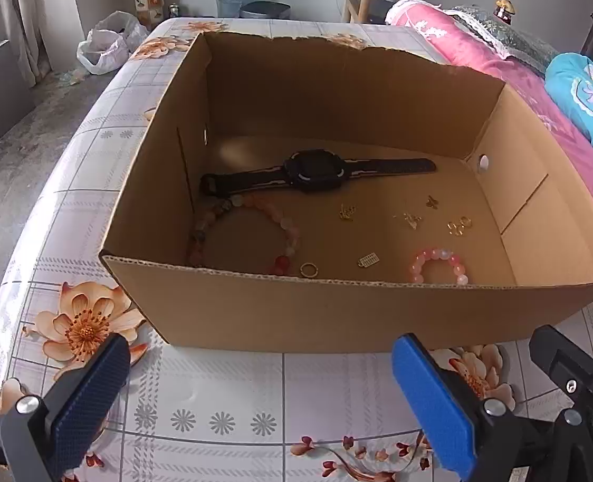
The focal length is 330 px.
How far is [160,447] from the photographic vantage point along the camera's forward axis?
15.6 centimetres

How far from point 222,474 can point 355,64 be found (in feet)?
1.066

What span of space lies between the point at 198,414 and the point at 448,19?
0.945 m

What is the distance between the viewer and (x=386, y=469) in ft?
0.539

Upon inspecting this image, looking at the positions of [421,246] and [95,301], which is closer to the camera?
[95,301]

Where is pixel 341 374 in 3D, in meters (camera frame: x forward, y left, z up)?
(0.199, -0.031, -0.087)

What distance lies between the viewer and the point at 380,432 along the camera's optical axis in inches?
7.05

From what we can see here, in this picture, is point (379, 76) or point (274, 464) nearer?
point (274, 464)

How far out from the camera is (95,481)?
0.132m

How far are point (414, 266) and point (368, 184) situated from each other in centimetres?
9.2

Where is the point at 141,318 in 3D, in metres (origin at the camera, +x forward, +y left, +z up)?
(0.201, 0.106, -0.054)

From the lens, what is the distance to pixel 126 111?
0.332 metres

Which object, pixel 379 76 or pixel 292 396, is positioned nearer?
pixel 292 396

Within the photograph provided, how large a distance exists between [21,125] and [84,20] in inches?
25.23

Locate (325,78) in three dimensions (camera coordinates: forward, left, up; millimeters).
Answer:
(264, -29, 145)

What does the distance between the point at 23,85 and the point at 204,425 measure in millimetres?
1721

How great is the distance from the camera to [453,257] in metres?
0.254

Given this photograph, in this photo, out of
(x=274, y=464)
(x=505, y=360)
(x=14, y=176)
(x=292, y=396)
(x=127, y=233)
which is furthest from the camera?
(x=14, y=176)

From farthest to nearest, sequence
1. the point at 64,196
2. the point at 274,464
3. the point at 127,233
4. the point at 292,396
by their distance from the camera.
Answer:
the point at 64,196
the point at 292,396
the point at 274,464
the point at 127,233

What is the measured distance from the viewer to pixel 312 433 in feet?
0.575

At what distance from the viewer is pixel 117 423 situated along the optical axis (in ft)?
0.520

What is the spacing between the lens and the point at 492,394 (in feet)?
0.644

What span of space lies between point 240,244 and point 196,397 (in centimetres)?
11.6
